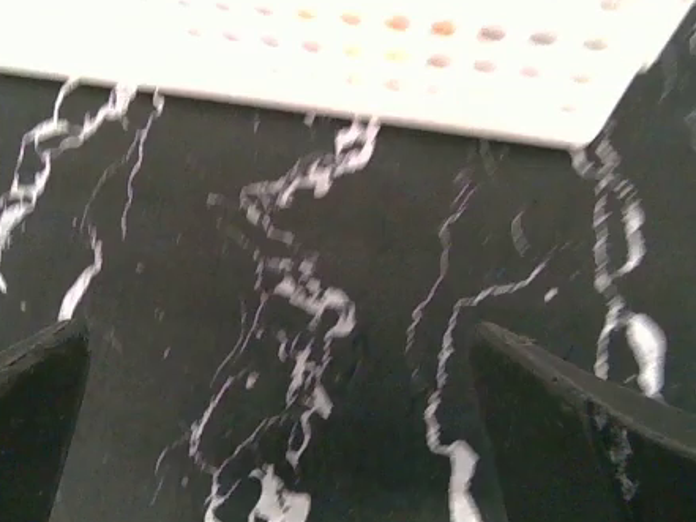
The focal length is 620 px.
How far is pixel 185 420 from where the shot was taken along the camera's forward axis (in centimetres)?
20.3

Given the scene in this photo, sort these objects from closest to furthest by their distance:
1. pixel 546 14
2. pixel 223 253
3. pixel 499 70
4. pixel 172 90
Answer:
pixel 546 14, pixel 499 70, pixel 223 253, pixel 172 90

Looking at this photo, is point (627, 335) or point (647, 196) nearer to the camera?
point (627, 335)

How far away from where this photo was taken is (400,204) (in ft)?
0.774

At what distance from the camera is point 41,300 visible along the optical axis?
223 millimetres

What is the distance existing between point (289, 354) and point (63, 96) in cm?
16.1

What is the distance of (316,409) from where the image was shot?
20.4 centimetres

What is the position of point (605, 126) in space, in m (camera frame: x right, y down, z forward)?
(0.097, -0.051, 0.247)

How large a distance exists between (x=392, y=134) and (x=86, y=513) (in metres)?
0.176

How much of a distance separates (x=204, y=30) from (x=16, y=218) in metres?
0.108

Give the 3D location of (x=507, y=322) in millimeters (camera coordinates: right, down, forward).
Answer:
(53, 21, 215)

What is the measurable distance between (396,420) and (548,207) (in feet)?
0.314

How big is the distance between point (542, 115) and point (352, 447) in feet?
0.433

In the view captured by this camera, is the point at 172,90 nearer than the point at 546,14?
No

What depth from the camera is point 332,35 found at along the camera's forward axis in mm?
209

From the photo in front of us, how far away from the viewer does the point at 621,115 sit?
249 mm

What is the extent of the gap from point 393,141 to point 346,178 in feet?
0.083

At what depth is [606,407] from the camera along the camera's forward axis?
0.316ft

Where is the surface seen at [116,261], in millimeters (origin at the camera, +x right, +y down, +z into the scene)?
(-89, 0, 230)

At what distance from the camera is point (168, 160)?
0.816 ft

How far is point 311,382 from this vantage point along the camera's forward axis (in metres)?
0.208

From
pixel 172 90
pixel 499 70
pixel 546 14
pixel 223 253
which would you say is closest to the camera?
pixel 546 14

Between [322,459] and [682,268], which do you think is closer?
[322,459]
